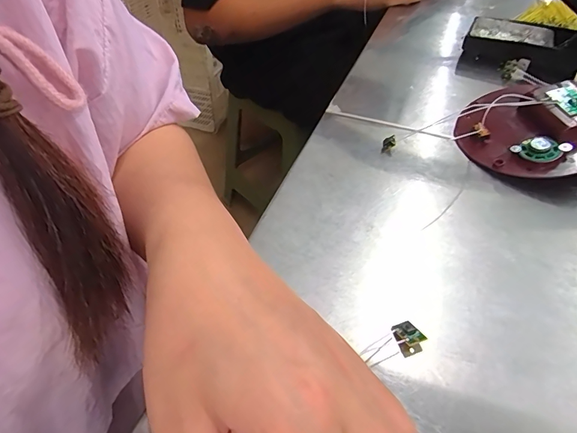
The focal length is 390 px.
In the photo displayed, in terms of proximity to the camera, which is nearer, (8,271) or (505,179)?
(8,271)

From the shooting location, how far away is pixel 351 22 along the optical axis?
726 millimetres

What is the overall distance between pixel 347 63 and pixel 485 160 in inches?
20.04

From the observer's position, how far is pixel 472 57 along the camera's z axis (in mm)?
479

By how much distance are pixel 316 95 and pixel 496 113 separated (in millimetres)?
525

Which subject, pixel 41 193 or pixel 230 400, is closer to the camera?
pixel 230 400

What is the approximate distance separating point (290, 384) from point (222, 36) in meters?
0.661

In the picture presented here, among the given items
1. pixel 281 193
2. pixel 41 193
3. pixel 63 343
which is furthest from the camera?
pixel 281 193

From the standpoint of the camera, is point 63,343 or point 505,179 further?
point 505,179

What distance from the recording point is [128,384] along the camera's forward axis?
0.261 metres

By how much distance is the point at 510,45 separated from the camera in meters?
0.450

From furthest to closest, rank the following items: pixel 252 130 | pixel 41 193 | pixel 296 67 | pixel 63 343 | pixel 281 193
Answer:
1. pixel 252 130
2. pixel 296 67
3. pixel 281 193
4. pixel 63 343
5. pixel 41 193

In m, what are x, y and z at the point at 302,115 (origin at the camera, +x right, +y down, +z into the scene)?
(0.030, -0.233, 0.883)

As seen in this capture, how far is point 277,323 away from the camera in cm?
14.4

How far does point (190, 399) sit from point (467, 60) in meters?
0.499

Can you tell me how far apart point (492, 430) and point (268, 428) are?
1513 mm

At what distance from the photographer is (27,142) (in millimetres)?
155

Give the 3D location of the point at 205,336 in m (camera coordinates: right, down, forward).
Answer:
(-0.029, 0.041, 0.139)

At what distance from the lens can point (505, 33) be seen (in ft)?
1.642

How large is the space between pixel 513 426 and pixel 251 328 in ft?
4.962

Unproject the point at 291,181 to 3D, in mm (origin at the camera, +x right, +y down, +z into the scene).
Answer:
(2, -30, 324)

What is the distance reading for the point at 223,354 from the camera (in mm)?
134

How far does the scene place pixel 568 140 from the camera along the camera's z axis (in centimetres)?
32.3
